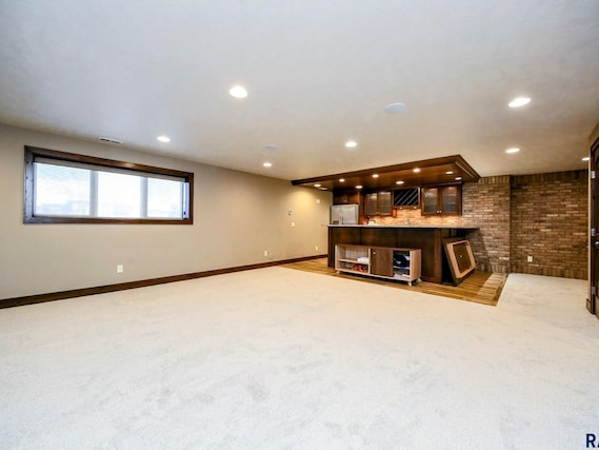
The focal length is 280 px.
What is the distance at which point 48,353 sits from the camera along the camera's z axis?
2.34m

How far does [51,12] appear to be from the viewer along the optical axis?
167cm

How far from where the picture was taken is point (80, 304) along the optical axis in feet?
12.3

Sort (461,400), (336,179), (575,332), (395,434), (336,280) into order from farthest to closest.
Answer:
(336,179) > (336,280) > (575,332) > (461,400) > (395,434)

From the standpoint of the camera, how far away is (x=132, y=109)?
3042mm

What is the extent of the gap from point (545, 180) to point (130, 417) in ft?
27.1

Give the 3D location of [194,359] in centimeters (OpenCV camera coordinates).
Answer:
(-87, 111, 227)

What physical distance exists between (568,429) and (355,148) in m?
3.85

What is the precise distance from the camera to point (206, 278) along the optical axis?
5499mm

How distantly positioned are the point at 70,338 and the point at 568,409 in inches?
157

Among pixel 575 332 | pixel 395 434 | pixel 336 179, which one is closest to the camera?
pixel 395 434

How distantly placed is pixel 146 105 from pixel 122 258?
2.78 metres

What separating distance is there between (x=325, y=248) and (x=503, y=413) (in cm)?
744

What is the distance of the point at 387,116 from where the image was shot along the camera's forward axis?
10.6ft

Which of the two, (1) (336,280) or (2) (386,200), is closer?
(1) (336,280)

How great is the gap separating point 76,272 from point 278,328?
334cm

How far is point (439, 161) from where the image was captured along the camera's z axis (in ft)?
16.5

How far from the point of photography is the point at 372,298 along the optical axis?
414 cm

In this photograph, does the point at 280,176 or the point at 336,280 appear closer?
the point at 336,280

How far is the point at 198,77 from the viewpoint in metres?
2.39

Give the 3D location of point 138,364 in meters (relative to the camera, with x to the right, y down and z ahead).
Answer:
(-1.29, 1.11, 2.19)

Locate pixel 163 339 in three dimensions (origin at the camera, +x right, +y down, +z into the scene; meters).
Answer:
(-1.31, 1.10, 2.64)

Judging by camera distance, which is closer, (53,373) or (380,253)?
(53,373)
